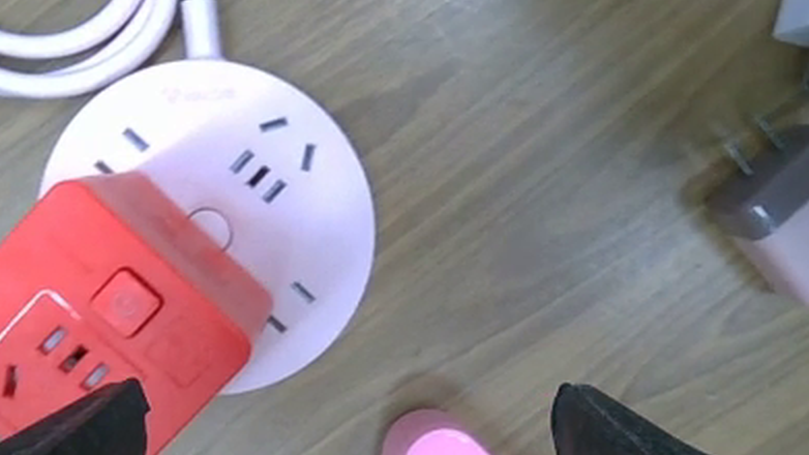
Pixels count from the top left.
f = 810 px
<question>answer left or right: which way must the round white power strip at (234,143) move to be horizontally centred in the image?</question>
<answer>right</answer>
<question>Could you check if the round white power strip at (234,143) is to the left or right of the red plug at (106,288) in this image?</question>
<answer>right</answer>
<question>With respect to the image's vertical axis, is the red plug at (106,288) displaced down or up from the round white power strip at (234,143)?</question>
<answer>down</answer>
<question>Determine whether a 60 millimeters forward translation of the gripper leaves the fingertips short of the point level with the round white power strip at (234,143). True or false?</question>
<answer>True.</answer>
